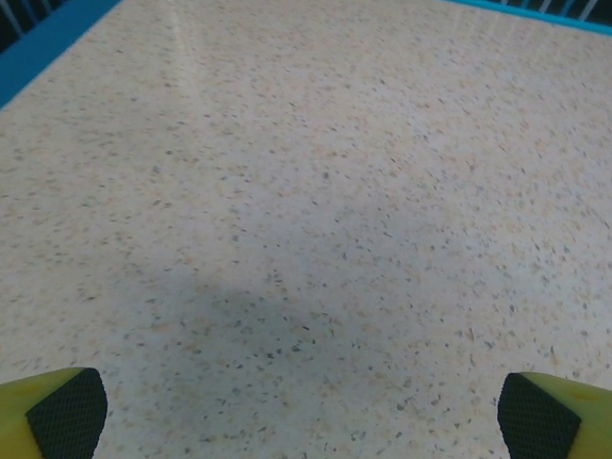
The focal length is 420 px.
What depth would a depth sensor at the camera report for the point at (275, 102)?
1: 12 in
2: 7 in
1
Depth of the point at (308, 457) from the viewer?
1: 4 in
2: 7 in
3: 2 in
2
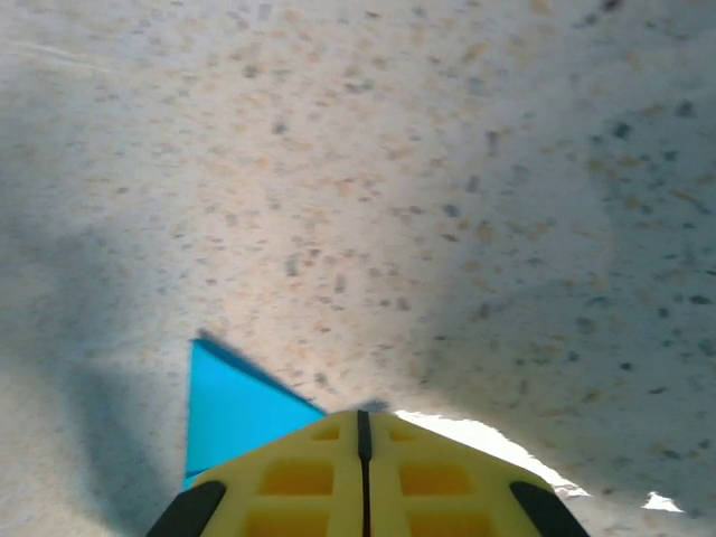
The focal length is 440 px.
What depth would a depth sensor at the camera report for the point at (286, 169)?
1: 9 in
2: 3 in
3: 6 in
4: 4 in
4
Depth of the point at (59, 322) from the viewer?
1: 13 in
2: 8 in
2
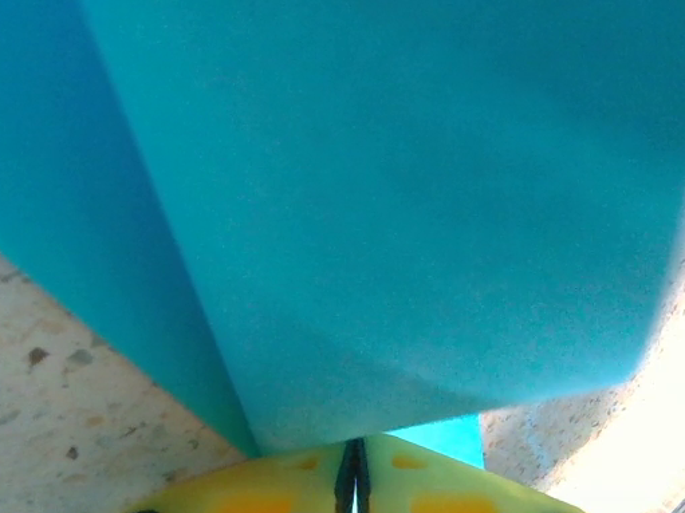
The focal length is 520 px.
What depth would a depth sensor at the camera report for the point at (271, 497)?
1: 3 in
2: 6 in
1
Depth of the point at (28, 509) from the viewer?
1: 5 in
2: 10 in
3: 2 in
3
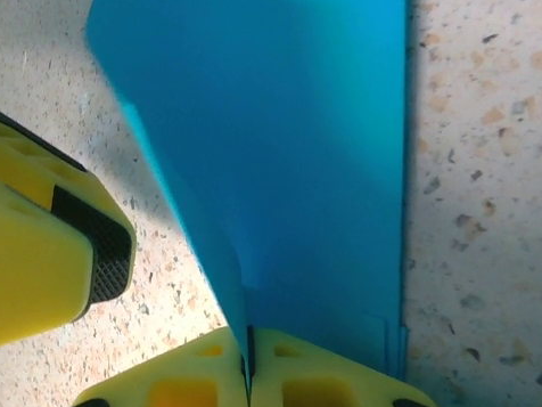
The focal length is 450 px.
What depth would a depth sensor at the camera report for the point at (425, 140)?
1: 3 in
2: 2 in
1
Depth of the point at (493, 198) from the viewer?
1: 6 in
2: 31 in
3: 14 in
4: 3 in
4
